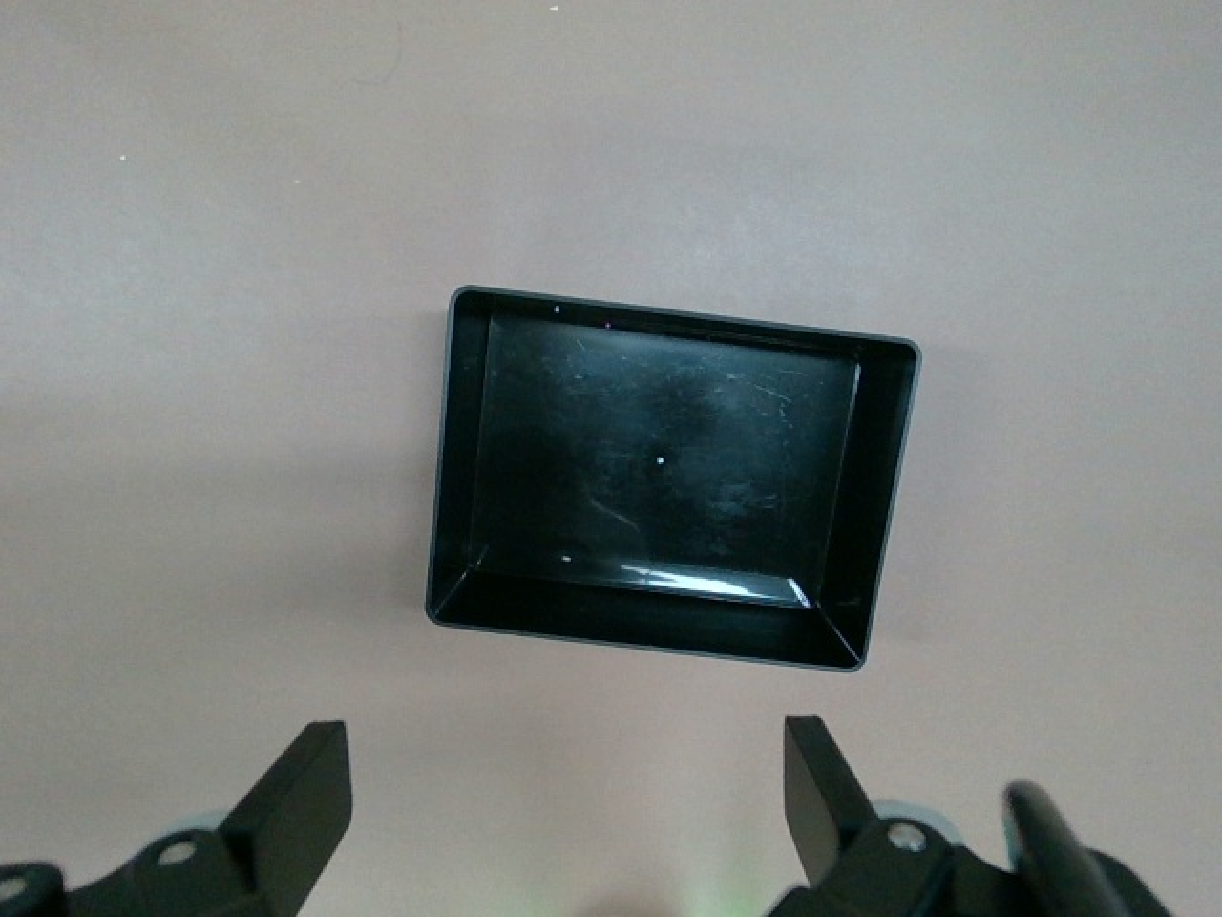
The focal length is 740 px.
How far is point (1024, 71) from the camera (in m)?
0.554
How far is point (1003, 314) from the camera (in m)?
0.585
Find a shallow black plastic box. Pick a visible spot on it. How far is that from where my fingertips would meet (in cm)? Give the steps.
Where the fingertips would meet: at (567, 730), depth ≈ 16.4 cm
Shallow black plastic box: at (663, 478), depth ≈ 61.2 cm
Forward = object depth − fingertip depth = 61.2 − 16.4 = 44.8 cm
Right of the fingertips ≈ 5.0 cm
Down from the fingertips ≈ -4.6 cm
Straight-line distance = √(forward² + right² + down²) = √(44.8² + 5.0² + (-4.6)²) = 45.3 cm
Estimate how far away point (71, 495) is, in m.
0.619
